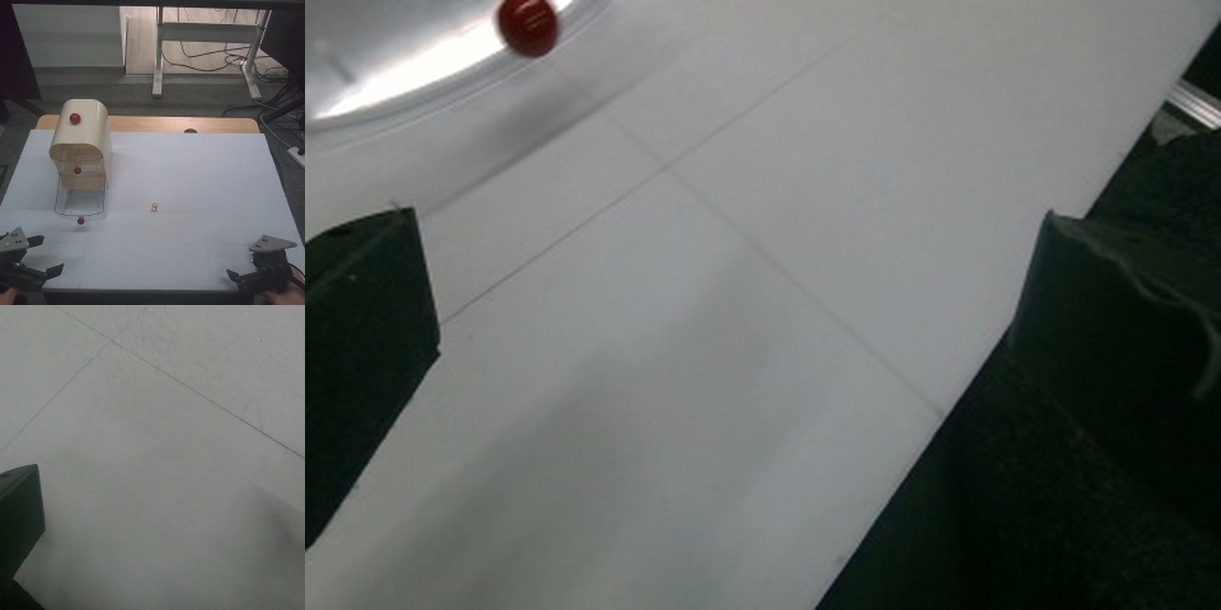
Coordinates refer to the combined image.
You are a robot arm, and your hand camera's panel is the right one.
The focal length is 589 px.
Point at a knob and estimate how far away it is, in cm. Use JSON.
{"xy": [530, 23], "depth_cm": 15.5}
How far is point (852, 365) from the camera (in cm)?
16.2
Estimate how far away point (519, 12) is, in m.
0.154
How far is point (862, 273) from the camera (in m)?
0.178
